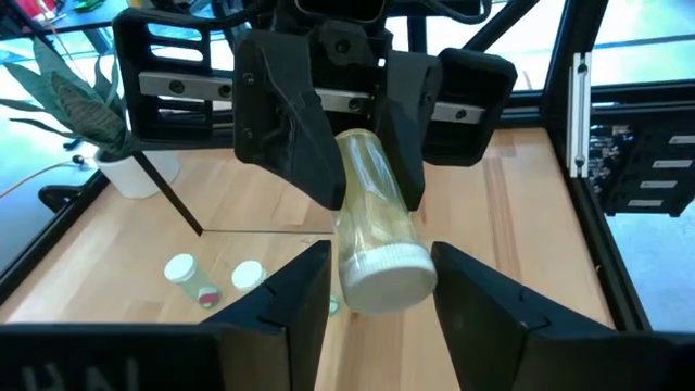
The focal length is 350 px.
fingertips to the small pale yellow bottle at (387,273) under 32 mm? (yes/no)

yes

